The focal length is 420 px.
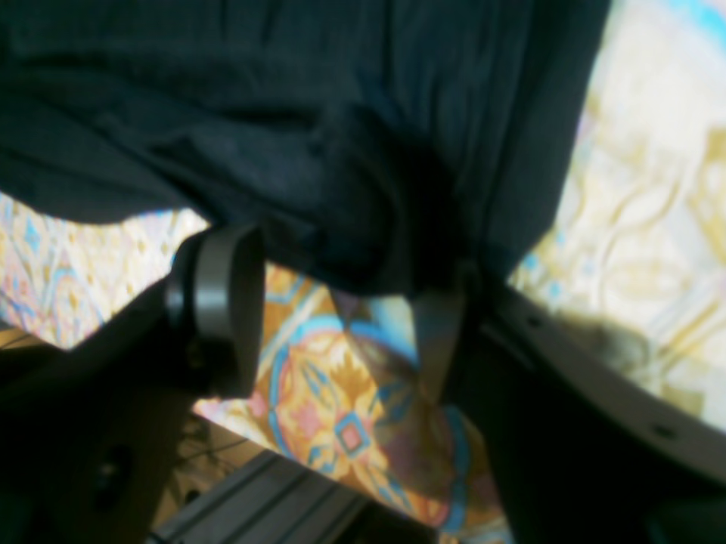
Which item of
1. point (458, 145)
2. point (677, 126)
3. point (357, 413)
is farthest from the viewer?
point (357, 413)

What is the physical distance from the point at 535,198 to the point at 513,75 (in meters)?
0.028

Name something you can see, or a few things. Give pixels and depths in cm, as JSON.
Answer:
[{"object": "t-shirt", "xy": [224, 91], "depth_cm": 14.2}]

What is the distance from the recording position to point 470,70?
101 mm

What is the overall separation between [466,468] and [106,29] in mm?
225

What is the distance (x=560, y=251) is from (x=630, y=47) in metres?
0.042

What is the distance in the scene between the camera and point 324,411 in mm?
152

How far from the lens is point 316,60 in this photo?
0.406 ft

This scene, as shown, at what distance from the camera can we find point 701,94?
8.0 cm

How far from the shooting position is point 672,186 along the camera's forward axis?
8.6 centimetres

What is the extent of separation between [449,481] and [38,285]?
0.305 m

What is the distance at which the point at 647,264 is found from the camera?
9.1 centimetres

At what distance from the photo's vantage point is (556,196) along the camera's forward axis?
0.097m

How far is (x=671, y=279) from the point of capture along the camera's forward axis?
0.293 ft

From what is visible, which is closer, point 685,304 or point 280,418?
point 685,304

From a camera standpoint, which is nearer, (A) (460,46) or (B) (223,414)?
(A) (460,46)

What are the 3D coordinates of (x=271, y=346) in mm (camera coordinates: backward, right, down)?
(-157, -36, 29)

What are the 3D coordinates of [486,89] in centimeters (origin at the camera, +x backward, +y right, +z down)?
(-10.0, 2.9, -4.3)
